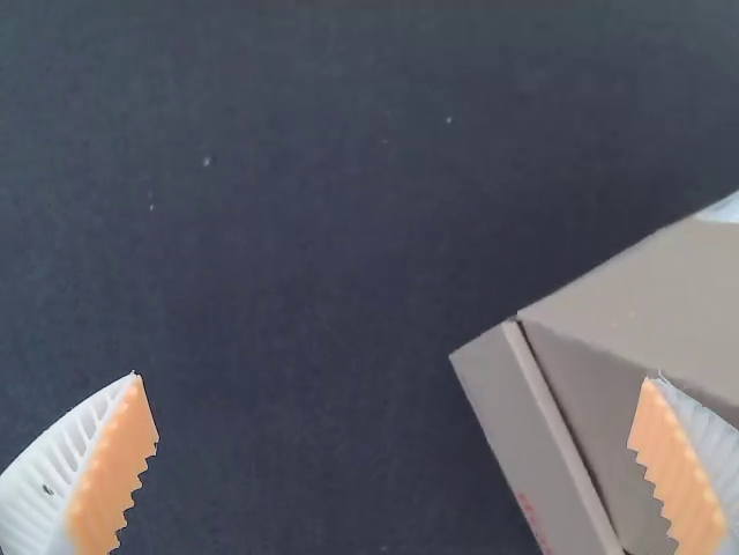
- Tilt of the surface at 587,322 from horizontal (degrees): 66°
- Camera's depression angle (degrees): 75°
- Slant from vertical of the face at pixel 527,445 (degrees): 0°
